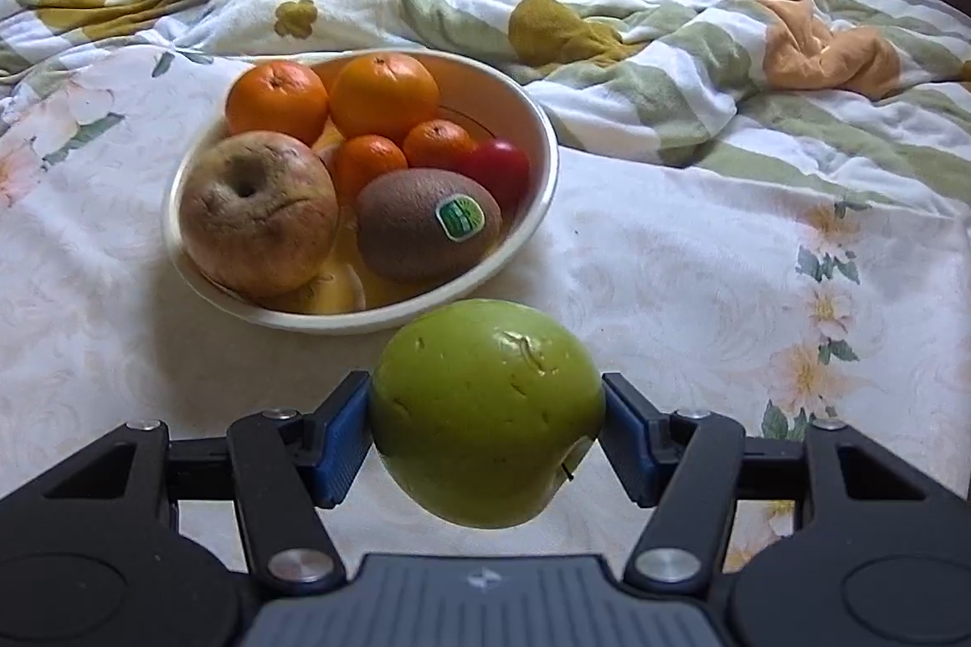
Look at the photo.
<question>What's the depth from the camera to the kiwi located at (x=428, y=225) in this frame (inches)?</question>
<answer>9.9 in</answer>
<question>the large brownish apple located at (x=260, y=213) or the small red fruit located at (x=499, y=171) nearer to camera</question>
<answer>the large brownish apple</answer>
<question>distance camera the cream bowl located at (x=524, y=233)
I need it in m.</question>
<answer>0.257 m</answer>
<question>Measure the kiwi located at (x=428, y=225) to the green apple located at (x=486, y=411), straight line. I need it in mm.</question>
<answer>150 mm</answer>
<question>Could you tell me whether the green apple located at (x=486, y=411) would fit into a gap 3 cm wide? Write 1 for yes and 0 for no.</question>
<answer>0</answer>
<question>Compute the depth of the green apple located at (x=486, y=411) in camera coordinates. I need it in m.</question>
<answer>0.107 m</answer>
